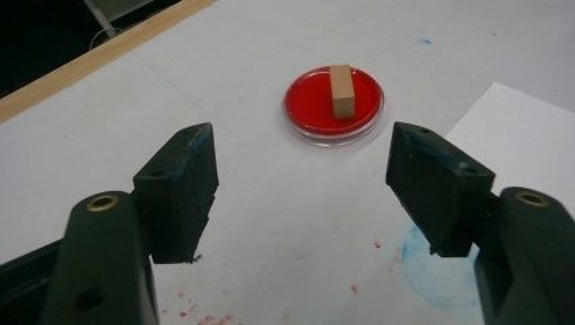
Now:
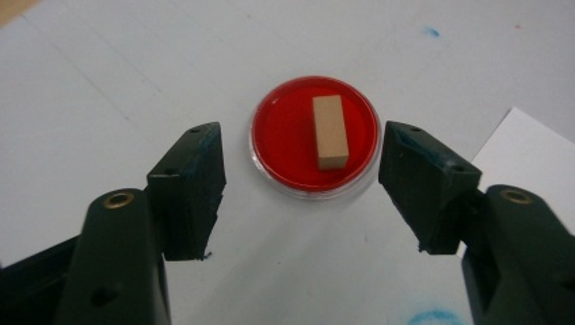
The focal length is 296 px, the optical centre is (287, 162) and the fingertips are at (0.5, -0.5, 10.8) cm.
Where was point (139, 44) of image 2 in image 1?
[207, 61]
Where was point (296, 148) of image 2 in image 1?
[317, 108]
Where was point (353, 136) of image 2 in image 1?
[360, 97]
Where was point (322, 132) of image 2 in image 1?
[335, 83]
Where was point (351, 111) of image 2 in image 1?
[360, 85]
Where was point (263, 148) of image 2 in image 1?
[293, 109]
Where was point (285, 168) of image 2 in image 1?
[308, 119]
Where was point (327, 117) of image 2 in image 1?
[339, 75]
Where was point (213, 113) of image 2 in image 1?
[257, 97]
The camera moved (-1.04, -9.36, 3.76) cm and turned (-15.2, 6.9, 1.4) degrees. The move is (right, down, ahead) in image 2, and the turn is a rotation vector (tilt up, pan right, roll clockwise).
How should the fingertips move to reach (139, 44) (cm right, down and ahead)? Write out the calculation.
Same point in image 1: (207, 61)
Lens distortion: small
With the camera's turn undone = (207, 61) rotated by (15.2, -6.9, -1.4) degrees = (148, -43)
Parallax in y = -43 - 44 = -87 px
Pixels from centre = -43 - 162 = -205 px
Depth = (focal length · move down - pixels from centre · move ahead) / parallax = (296 · (-9.36) - (-205) · 3.76) / (-87) = (-2770.56 - (-770.8)) / (-87) = -1999.76 / (-87) = 23.0 cm
Right of the camera ≈ -11.7 cm
Down from the camera ≈ -9.4 cm
Offset = (right, down, depth) - fingertips = (-11.7, -9.4, 23.0) - (0.5, -0.5, 10.8) = (-12.2, -8.9, 12.2) cm
If I closed now, would that point be between the fingertips? no
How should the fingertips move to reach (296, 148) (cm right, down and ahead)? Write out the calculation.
Same point in image 1: (317, 108)
Lens distortion: small
With the camera's turn undone = (317, 108) rotated by (15.2, -6.9, -1.4) degrees = (280, 21)
Parallax in y = 21 - 148 = -127 px
Pixels from centre = 21 - 162 = -141 px
Depth = (focal length · move down - pixels from centre · move ahead) / parallax = (296 · (-9.36) - (-141) · 3.76) / (-127) = (-2770.56 - (-530.16)) / (-127) = -2240.4 / (-127) = 17.6 cm
Right of the camera = (x - centre x) · depth / focal length = (296 - 287) · 17.6 / 296 = 0.5 cm
Down from the camera = (y - centre y) · depth / focal length = (148 - 162) · 17.6 / 296 = -0.8 cm
Offset = (right, down, depth) - fingertips = (0.5, -0.8, 17.6) - (0.5, -0.5, 10.8) = (0.0, -0.3, 6.8) cm
If I closed now, would that point be between the fingertips? no
